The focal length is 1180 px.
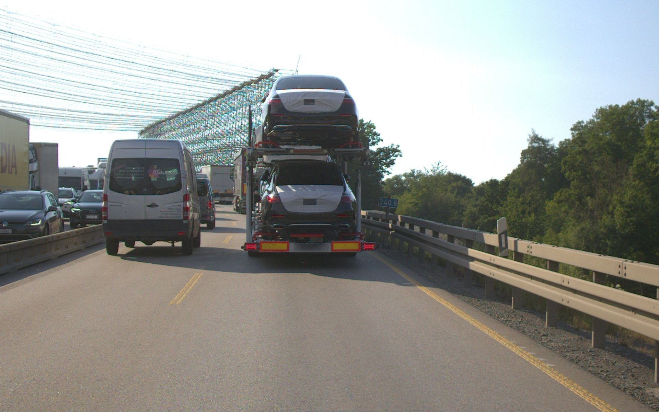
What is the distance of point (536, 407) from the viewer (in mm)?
8425

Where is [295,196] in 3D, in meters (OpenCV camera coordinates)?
(-0.60, -0.10, 22.04)

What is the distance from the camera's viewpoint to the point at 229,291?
1780 centimetres

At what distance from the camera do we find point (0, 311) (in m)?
14.5

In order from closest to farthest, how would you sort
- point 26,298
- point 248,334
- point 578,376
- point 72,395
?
point 72,395 → point 578,376 → point 248,334 → point 26,298

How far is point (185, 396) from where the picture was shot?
8.76 metres

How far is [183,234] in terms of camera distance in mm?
25715

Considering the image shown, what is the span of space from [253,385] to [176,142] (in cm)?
1697

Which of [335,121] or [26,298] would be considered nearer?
[26,298]

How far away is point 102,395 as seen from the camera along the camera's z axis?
8733 mm

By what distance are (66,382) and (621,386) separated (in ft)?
14.8

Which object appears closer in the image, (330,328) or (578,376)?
(578,376)

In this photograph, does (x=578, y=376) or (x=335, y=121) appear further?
(x=335, y=121)

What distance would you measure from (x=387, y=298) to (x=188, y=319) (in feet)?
12.9

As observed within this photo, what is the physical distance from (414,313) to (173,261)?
10.5m

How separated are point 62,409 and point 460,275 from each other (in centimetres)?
1436

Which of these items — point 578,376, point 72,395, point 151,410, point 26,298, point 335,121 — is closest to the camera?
point 151,410

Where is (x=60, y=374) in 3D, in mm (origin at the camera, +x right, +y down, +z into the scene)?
(-2184, 1400, 9635)

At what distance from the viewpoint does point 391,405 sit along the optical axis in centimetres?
848

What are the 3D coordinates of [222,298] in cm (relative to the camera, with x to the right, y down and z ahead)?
(-147, 135, 1651)

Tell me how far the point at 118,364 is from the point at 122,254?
657 inches

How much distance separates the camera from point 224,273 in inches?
856

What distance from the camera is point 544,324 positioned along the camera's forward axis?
47.0ft
